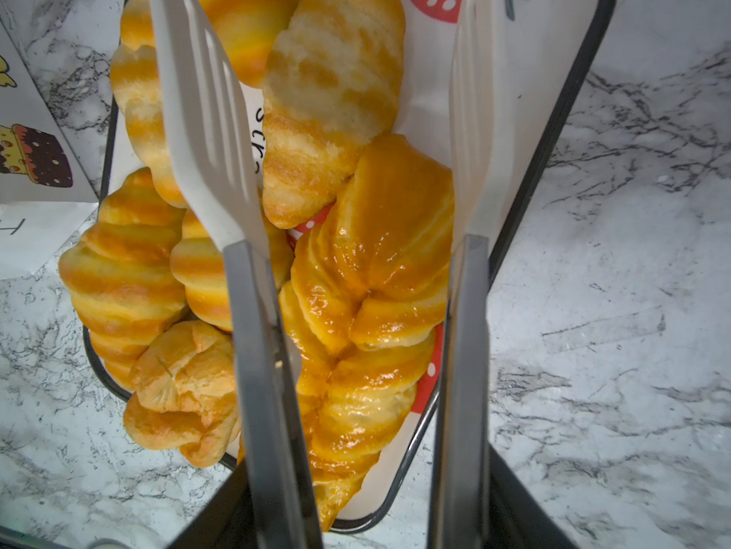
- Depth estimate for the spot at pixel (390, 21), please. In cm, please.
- 14 centimeters
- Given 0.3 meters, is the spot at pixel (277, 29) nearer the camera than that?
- yes
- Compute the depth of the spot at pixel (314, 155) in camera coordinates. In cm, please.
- 15 centimeters
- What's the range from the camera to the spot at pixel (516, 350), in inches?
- 7 inches
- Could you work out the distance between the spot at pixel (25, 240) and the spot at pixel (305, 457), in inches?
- 12 inches
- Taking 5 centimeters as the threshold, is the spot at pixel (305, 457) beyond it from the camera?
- yes
